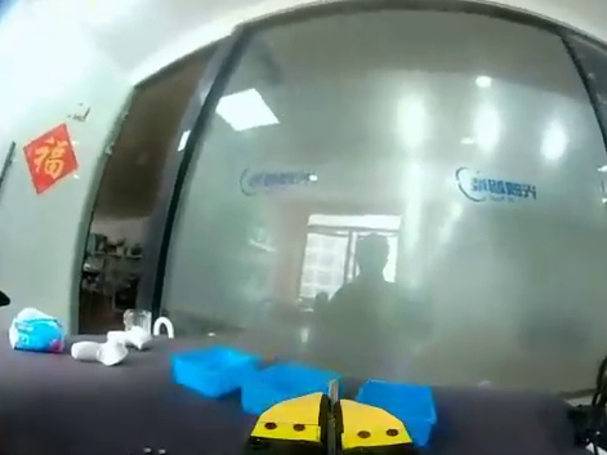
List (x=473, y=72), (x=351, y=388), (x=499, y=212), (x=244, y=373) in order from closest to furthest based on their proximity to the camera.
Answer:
(x=244, y=373) → (x=351, y=388) → (x=499, y=212) → (x=473, y=72)

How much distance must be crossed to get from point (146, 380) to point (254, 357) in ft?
0.777

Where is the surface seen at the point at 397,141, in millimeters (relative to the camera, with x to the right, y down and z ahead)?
(260, -255, 725)

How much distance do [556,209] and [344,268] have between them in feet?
2.070

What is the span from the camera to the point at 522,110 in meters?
0.612

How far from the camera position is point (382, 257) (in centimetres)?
65.4

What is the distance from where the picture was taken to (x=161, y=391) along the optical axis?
0.360 meters

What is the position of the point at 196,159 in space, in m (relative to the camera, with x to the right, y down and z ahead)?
(-0.424, -0.278, 1.001)

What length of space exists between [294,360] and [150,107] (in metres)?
1.670

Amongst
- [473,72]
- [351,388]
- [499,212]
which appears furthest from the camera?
[473,72]

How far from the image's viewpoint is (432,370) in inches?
21.04

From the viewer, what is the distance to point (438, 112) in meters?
0.705

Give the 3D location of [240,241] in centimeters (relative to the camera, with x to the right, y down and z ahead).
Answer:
(-19.2, 4.0, 81.7)

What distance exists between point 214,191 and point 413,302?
0.721 meters

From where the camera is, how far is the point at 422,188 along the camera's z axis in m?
0.664

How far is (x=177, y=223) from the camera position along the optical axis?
0.945 metres

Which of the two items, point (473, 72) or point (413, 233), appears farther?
point (473, 72)

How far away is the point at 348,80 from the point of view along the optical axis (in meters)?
0.847

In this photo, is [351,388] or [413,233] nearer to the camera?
[351,388]

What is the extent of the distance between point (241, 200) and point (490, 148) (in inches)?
30.20

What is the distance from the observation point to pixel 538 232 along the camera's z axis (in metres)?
0.520

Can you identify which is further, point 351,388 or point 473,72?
point 473,72

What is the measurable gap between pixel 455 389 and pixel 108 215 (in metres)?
1.790
